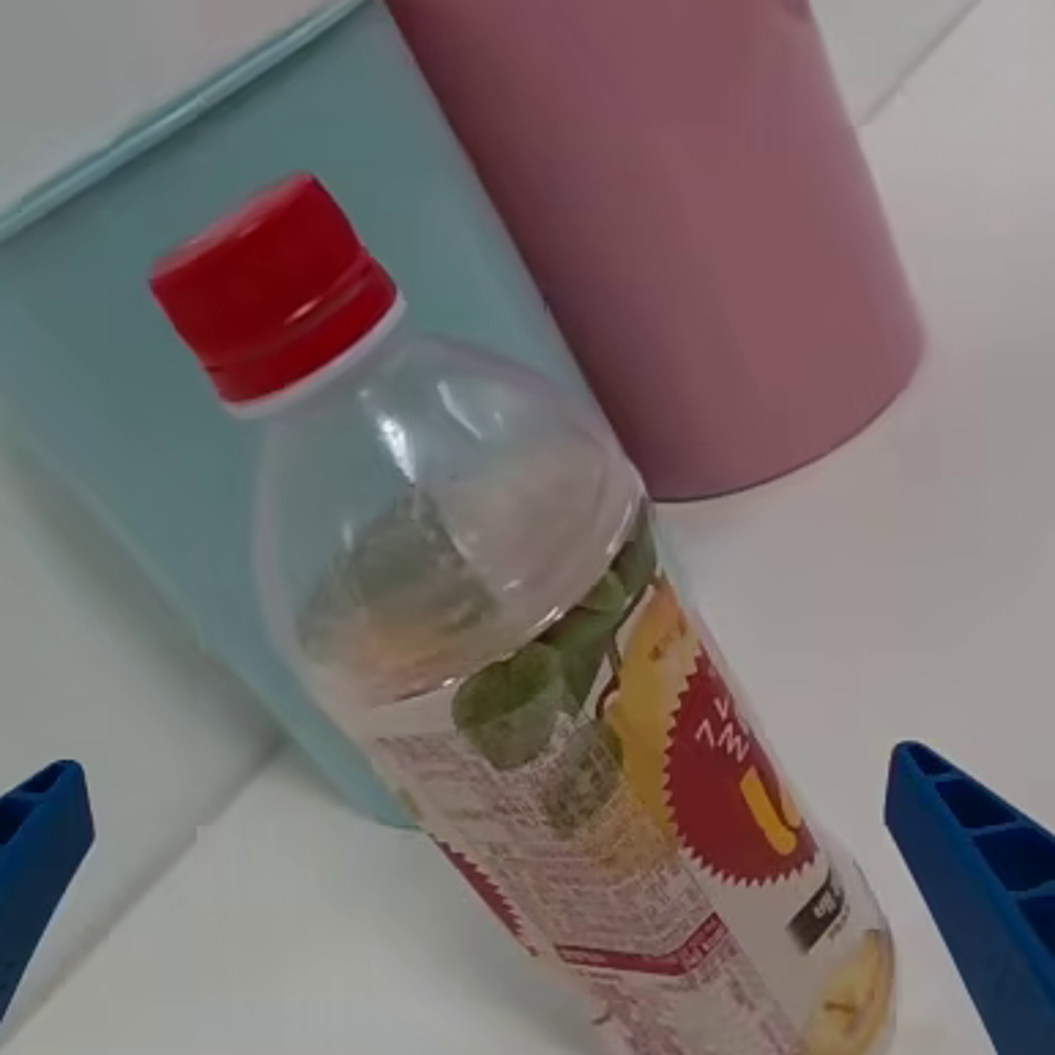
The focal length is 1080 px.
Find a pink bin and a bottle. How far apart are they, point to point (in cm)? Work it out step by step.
Pink bin: pixel (638, 58), depth ≈ 32.6 cm
Bottle: pixel (476, 580), depth ≈ 15.9 cm
Difference in the image plane ≈ 15.1 cm
Depth difference = 32.6 - 15.9 = 16.7 cm
Straight-line distance = sqrt(difference in the image plane^2 + depth difference^2) = sqrt(15.1^2 + 16.7^2) = 22.5 cm
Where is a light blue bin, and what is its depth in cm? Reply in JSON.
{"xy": [64, 307], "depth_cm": 24.5}
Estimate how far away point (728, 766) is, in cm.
18.8
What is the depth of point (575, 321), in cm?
38.0
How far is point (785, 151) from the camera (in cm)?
35.6
